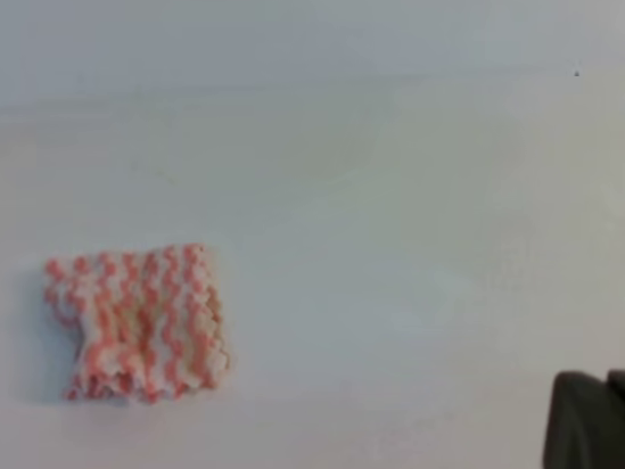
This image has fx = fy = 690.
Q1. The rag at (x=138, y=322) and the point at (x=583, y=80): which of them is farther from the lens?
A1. The point at (x=583, y=80).

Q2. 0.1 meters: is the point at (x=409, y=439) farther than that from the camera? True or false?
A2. True.

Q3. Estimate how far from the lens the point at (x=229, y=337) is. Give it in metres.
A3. 0.358 meters.

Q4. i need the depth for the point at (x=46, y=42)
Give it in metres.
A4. 0.542 meters.

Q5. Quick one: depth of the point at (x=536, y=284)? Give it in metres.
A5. 0.386 meters.

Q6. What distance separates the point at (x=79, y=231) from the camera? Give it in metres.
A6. 0.432 meters.

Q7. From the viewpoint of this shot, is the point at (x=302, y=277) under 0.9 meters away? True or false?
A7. True.

